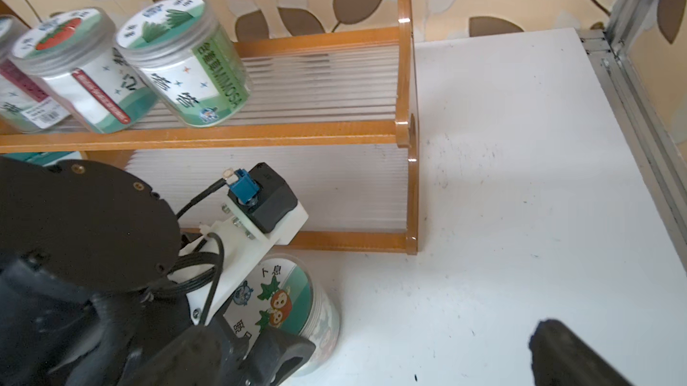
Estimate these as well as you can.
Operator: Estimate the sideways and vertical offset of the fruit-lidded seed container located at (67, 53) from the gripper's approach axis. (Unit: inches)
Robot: Move 10.4 inches to the left and 1.6 inches up.
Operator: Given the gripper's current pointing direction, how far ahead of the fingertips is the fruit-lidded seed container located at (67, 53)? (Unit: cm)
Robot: 22.3 centimeters in the pointing direction.
